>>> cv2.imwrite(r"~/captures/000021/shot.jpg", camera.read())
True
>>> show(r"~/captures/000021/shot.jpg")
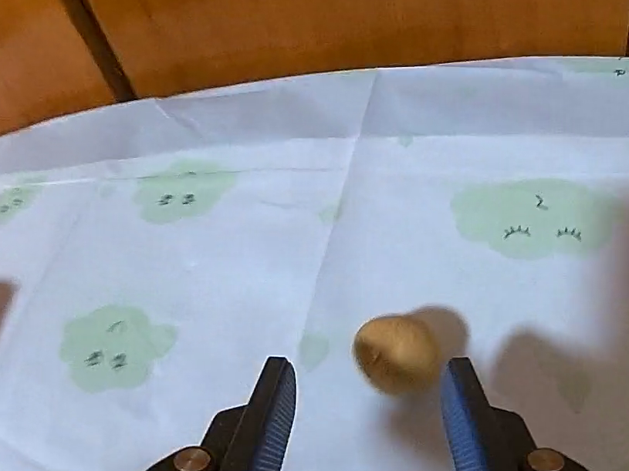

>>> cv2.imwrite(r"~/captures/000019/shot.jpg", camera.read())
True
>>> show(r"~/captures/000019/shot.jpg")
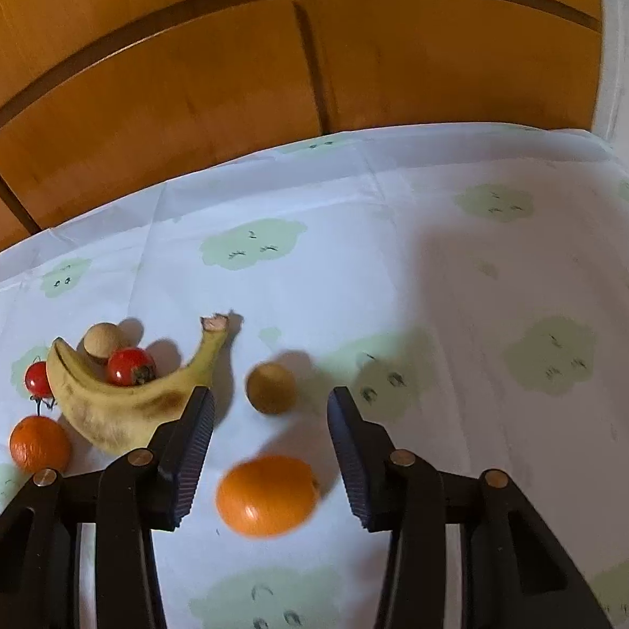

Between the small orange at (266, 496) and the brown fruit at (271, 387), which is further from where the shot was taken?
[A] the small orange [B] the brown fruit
B

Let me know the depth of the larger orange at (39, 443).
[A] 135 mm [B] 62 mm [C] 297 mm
A

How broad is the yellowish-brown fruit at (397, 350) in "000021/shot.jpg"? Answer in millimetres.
27 mm

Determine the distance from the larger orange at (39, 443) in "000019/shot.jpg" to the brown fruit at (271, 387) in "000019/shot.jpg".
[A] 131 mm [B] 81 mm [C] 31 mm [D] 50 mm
A

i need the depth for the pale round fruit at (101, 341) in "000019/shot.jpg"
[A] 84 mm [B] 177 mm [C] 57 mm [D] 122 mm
B

